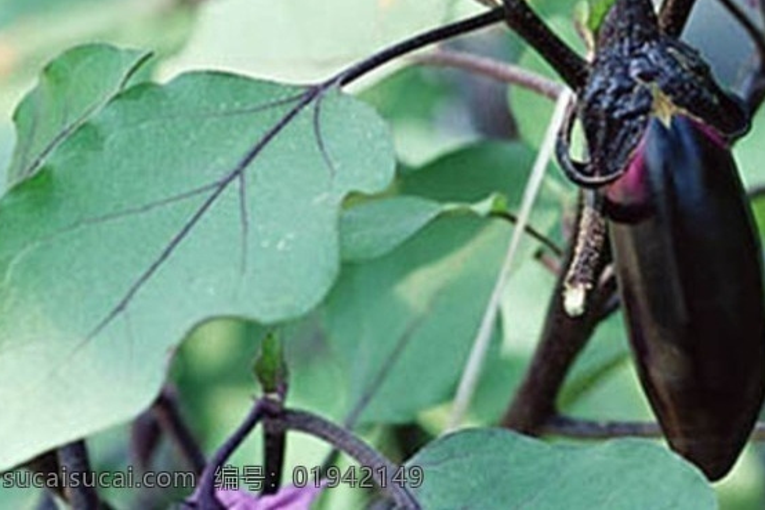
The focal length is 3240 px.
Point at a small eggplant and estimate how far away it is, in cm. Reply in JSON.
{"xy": [692, 288], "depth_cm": 57.4}
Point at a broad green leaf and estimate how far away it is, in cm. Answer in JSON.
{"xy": [148, 252], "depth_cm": 56.4}
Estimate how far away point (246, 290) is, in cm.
55.3
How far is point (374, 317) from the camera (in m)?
0.79
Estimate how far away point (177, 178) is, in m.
0.58
